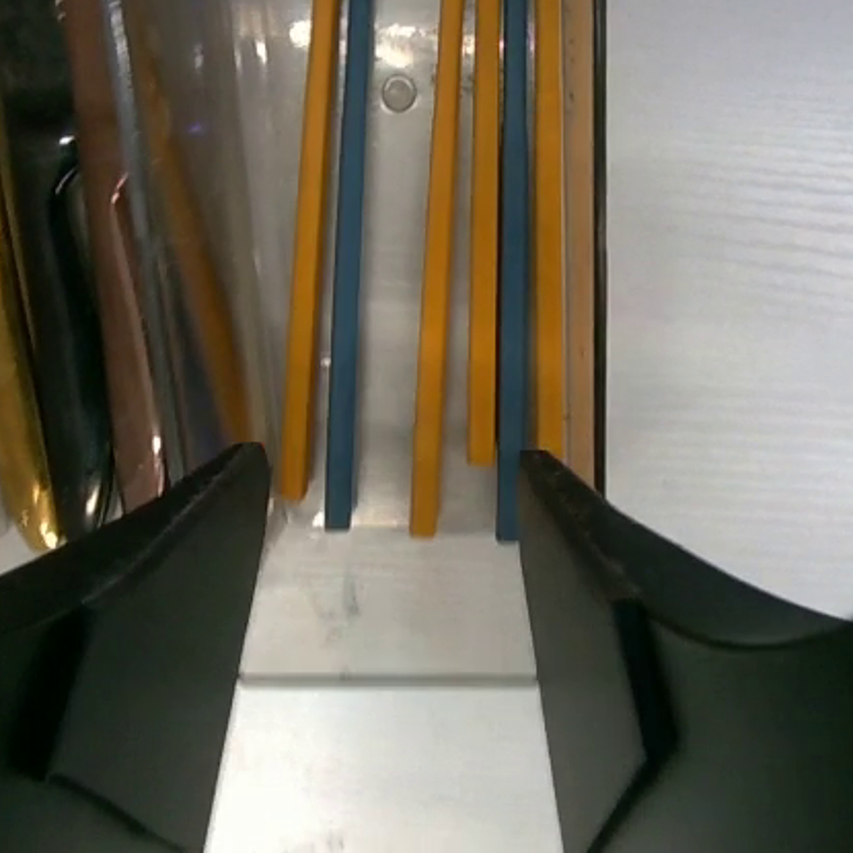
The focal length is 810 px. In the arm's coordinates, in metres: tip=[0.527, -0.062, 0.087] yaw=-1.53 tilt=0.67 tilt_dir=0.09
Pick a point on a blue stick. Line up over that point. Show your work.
Blue stick: pixel (344, 338)
Going straight down, the gripper lands at: (409, 396)
Offset right in the image ≈ -0.016 m
Offset up in the image ≈ 0.015 m
Image right, in the arm's axes = (cos(yaw), sin(yaw)) = (cos(-1.53), sin(-1.53)) = (0.041, -0.999)
Image up, in the arm's axes = (-sin(yaw), cos(yaw)) = (0.999, 0.041)
Move = offset right × image right + offset up × image up = -0.016 × (0.041, -0.999) + 0.015 × (0.999, 0.041) = (0.014, 0.017) m
Goal = tip + move = (0.527, -0.062) + (0.014, 0.017) = (0.541, -0.045) m
Distance to move = √(0.014² + 0.017²) = 0.022 m
Lined up to begin with (within 0.02 m)? 0.022 ≥ 0.02, so no
